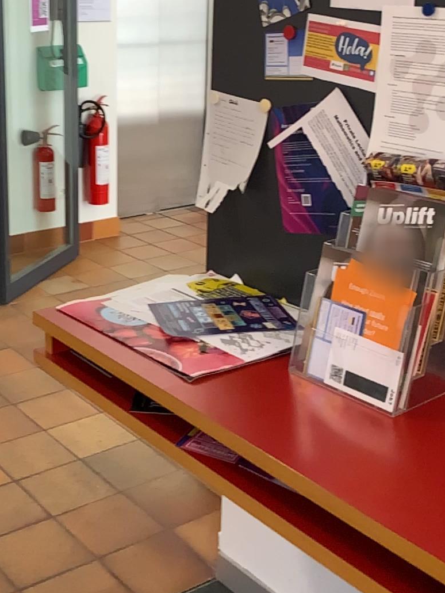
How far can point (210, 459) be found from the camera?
5.22 feet

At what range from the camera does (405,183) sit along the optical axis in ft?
5.69

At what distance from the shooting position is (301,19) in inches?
75.8

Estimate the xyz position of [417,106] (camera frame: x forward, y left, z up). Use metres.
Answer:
(1.75, -0.37, 0.36)

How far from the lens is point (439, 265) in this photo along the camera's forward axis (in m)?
1.65

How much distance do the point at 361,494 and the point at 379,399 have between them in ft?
0.99

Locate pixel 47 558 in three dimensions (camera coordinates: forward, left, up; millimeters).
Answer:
(2670, 499, -739)

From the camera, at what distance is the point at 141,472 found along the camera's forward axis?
124 inches

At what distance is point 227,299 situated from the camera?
6.88 ft

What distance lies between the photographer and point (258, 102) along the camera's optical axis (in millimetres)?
2090

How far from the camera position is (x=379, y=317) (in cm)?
167

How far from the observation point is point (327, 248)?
1891mm

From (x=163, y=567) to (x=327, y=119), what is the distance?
4.62 ft

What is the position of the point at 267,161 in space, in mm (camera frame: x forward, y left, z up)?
(2087, -102, 305)
